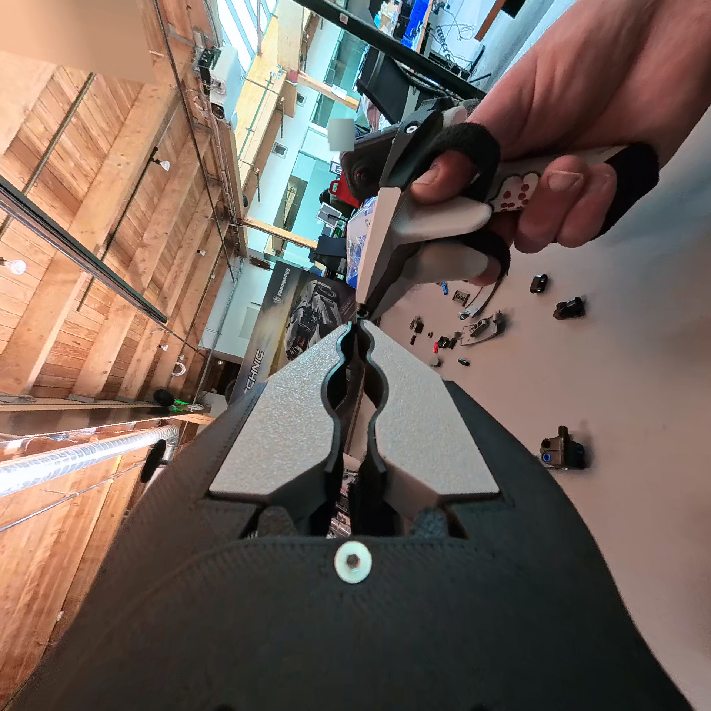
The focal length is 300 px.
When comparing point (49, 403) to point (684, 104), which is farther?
point (49, 403)

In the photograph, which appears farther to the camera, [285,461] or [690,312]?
[690,312]

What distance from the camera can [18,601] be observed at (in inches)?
140.20

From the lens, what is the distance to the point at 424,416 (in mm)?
82

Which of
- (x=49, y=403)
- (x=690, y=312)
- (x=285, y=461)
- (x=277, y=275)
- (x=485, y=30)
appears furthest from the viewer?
(x=49, y=403)

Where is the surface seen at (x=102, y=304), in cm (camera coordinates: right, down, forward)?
(-335.9, -67.1, 395.9)

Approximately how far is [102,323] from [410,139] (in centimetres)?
523.8

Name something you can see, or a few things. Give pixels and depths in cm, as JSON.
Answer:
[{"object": "grey table", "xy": [596, 384], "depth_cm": 18.4}]

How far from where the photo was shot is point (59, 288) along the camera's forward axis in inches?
116.57

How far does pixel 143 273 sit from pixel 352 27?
443.8 centimetres

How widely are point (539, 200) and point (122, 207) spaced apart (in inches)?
196.27

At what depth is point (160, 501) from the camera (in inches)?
2.43

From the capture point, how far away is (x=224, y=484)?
6.5 centimetres

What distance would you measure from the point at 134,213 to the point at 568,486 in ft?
17.586

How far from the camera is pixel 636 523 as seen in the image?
147 mm

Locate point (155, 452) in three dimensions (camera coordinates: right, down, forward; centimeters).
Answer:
(-191.0, 92.9, 285.2)

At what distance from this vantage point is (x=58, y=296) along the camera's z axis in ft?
9.681

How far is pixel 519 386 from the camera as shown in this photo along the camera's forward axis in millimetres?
241
